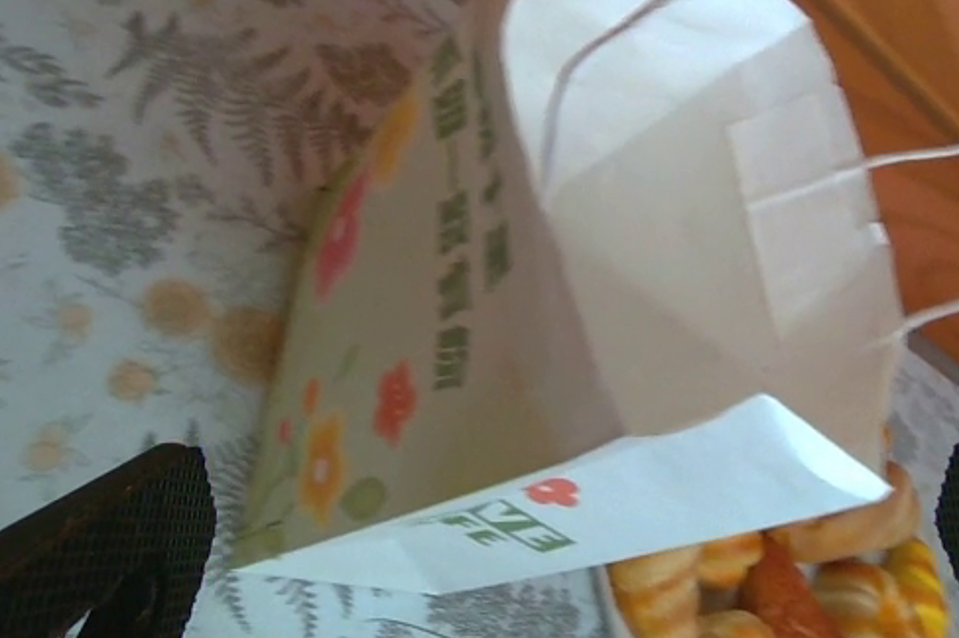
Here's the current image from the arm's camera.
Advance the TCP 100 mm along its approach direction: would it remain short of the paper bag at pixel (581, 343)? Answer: no
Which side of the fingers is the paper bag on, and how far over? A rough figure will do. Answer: Roughly 2 mm to the right.
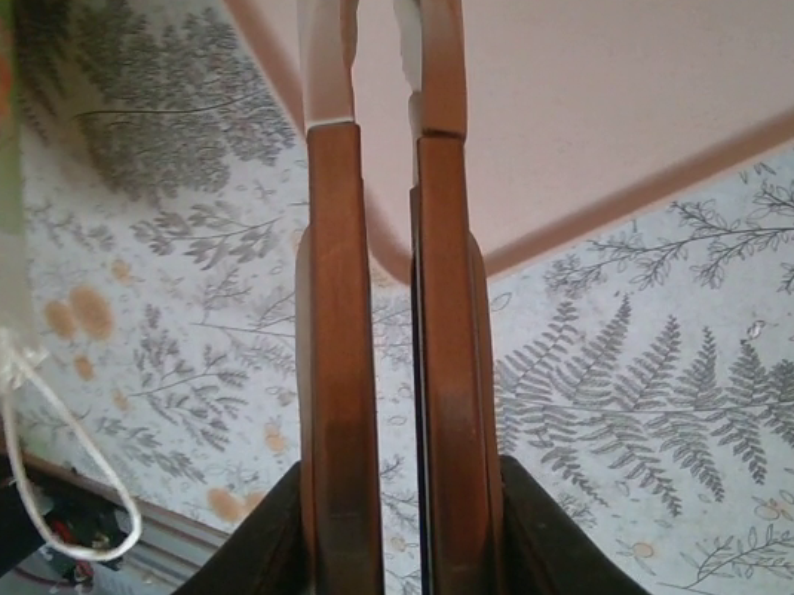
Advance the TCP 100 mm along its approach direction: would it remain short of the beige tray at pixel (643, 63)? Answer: yes
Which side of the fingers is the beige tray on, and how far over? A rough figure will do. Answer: Roughly 80 mm to the right.
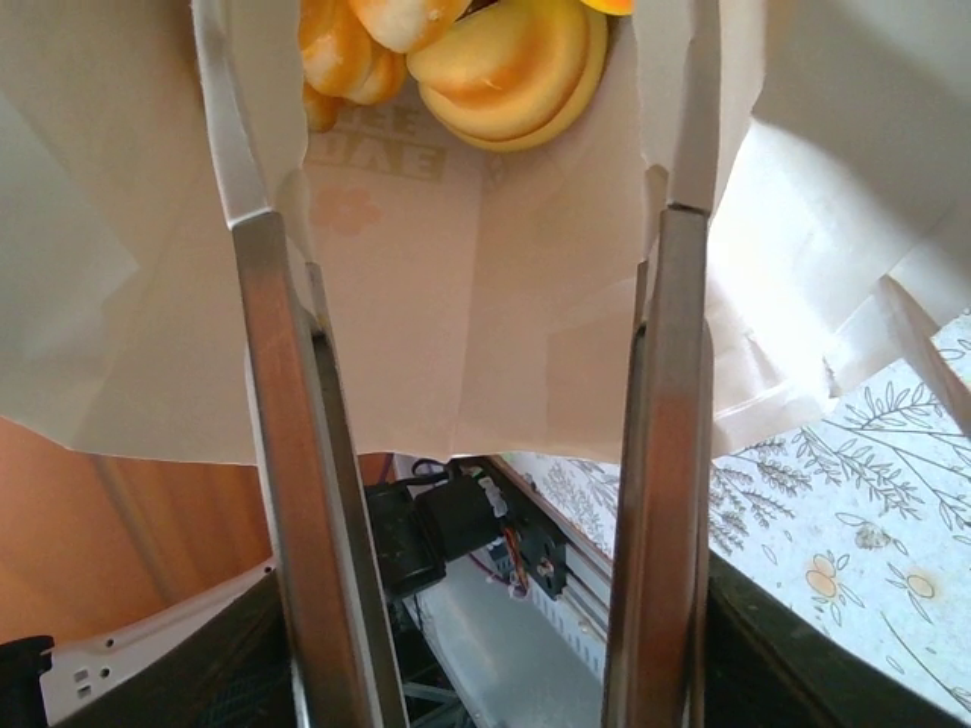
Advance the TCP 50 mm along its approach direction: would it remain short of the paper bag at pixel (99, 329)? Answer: yes
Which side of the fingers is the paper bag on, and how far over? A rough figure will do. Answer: Roughly 119 mm to the left.
